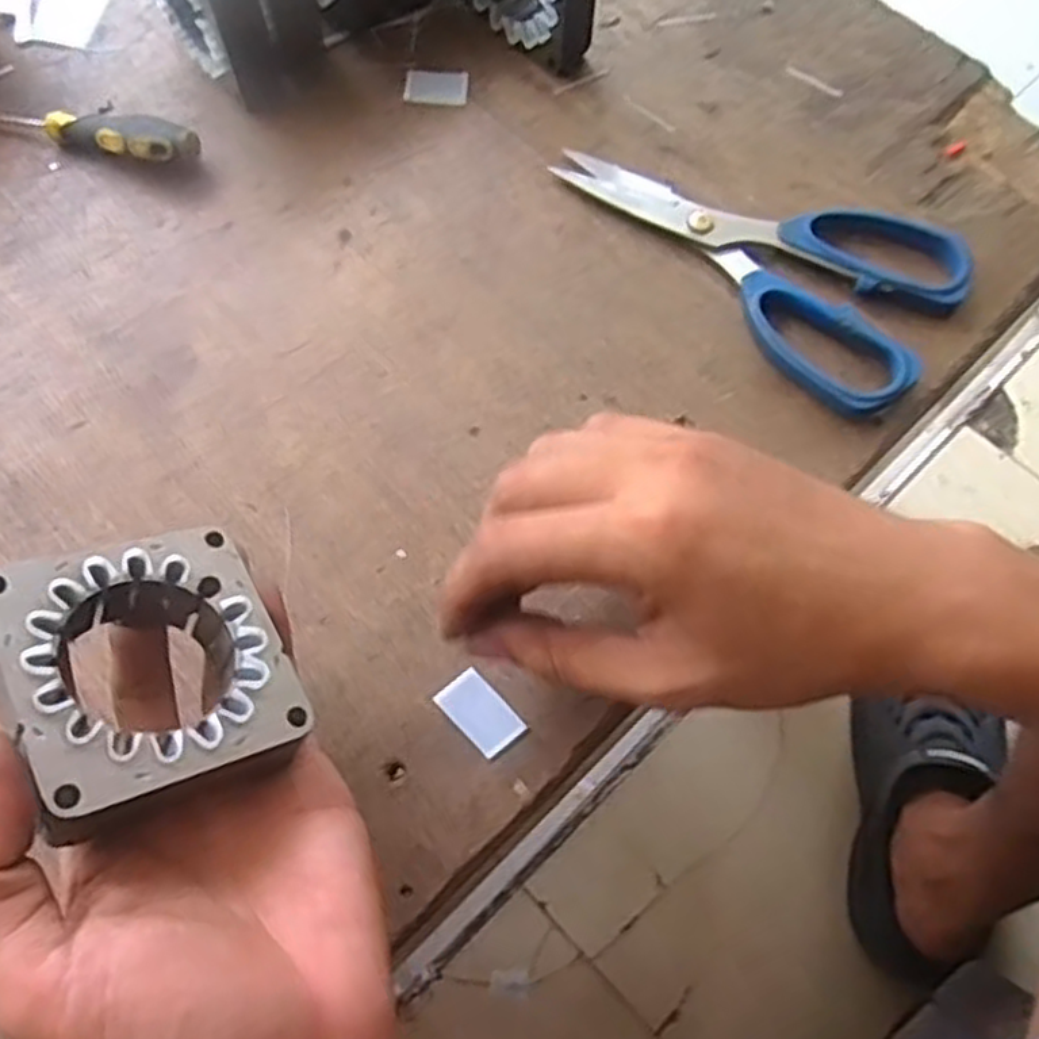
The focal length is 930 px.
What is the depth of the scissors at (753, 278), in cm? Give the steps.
Edge pixels: (549, 171), (972, 257)
True size parallel to the image plane ≈ 18.4 cm
Apparent size = √((972 - 549)² + (257 - 171)²) = 432 px
Depth = focal length · true size / apparent size = 930 · 18.4 / 432 = 39.6 cm
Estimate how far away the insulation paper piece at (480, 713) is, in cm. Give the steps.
Edge pixels: (449, 681), (510, 746)
True size parallel to the image plane ≈ 3.2 cm
Apparent size = √((510 - 449)² + (746 - 681)²) = 89 px
Depth = focal length · true size / apparent size = 930 · 3.2 / 89 = 33.4 cm
